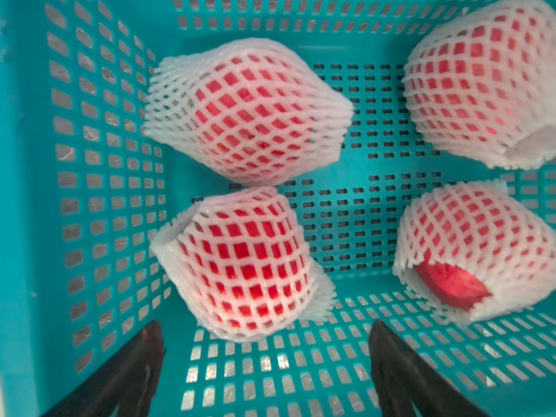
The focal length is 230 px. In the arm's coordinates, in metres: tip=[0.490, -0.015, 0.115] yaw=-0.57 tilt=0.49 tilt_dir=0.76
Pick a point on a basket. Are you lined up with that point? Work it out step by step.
Basket: at (19, 181)
Where the gripper would land: (259, 310)
Error right in the image ~ -0.087 m
Error up in the image ~ 0.057 m
Image right, in the arm's axes = (cos(yaw), sin(yaw)) = (cos(-0.57), sin(-0.57)) = (0.842, -0.540)
Image up, in the arm's axes = (-sin(yaw), cos(yaw)) = (0.540, 0.842)
Move = error right * image right + error up * image up = -0.087 * (0.842, -0.540) + 0.057 * (0.540, 0.842) = (-0.042, 0.095) m
New position = tip + move = (0.490, -0.015) + (-0.042, 0.095) = (0.448, 0.080) m
Length of the move = sqrt((-0.042)**2 + 0.095**2) = 0.104 m
Lined up (within 0.02 m)? 0.104 >= 0.02, so no
